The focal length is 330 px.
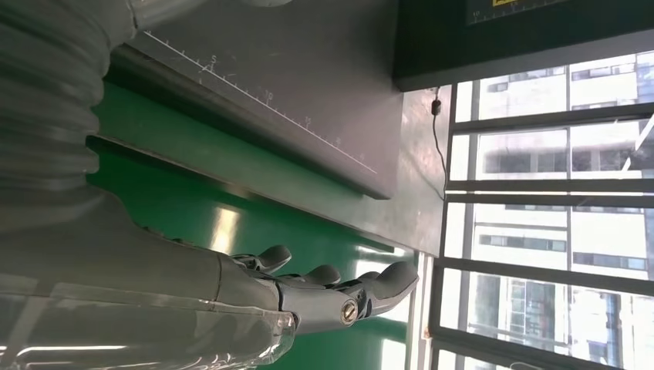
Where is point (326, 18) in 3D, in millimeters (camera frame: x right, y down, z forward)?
(1, -159, 307)

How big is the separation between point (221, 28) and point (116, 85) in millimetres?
74

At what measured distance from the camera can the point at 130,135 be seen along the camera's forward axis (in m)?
0.200

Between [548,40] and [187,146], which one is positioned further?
[548,40]

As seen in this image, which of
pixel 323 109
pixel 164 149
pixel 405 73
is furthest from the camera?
pixel 405 73

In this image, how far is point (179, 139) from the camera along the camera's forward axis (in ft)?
0.738

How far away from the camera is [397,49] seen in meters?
0.429

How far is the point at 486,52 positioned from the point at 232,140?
29.5 centimetres

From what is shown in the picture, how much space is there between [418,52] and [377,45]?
5.9 cm

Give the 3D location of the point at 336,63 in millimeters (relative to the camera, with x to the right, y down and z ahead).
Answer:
(10, -122, 321)

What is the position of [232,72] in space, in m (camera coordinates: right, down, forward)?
(-0.062, -0.078, 0.220)

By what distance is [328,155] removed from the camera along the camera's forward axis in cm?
30.9

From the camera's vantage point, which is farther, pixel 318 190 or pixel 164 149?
pixel 318 190

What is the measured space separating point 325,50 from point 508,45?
0.202m

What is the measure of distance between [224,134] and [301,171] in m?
0.095

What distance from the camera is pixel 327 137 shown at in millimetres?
308

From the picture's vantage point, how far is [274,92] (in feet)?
0.827

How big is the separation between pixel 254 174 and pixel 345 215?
0.489 feet

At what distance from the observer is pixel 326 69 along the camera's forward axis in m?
0.307

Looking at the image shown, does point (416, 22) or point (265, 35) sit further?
point (416, 22)

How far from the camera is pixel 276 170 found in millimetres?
301

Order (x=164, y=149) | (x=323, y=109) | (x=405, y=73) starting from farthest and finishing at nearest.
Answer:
(x=405, y=73) > (x=323, y=109) > (x=164, y=149)

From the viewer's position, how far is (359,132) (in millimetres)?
355
